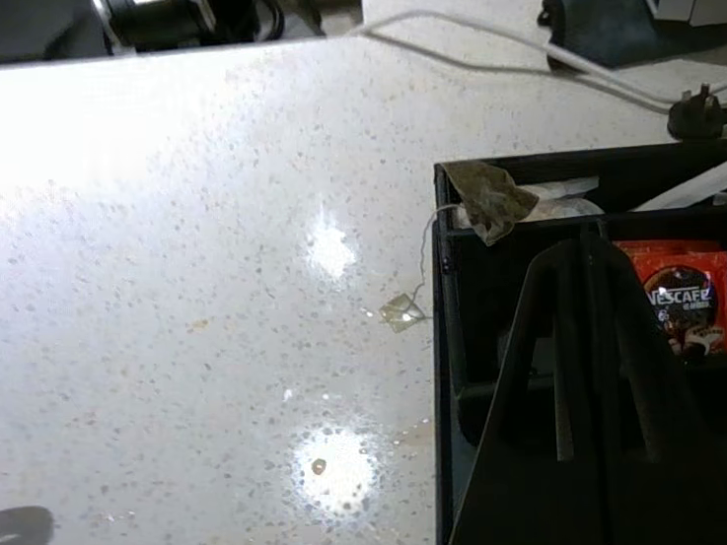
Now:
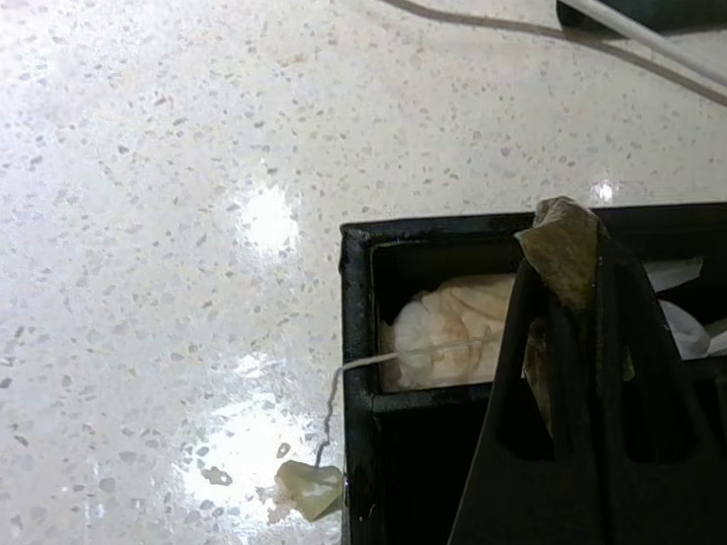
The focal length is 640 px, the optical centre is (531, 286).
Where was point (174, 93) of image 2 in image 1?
[323, 122]
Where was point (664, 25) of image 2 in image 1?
[615, 62]
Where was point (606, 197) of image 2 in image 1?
hidden
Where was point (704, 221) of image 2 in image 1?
[595, 157]
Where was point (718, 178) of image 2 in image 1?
hidden
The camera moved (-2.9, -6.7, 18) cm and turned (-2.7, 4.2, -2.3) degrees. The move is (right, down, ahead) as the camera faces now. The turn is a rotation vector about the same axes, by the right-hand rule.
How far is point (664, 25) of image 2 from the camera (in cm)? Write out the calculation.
Same point in image 1: (615, 62)
Lens distortion: small
Corrected for the turn = (615, 62) rotated by (2.7, -4.2, 2.3) degrees = (578, 32)
Shift in x = 578 − 664 = -86 px
Pixels from centre = 578 − 531 = 47 px
Depth = (focal length × move right − pixels from centre × move ahead) ÷ shift = (640 × (-2.9) − 47 × 18) ÷ (-86) = (-1856 − 846) ÷ (-86) = -2702 ÷ (-86) = 31.4 cm
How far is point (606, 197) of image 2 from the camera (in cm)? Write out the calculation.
Same point in image 1: hidden, so can't triangulate
Depth by eye ≈ 26.7 cm
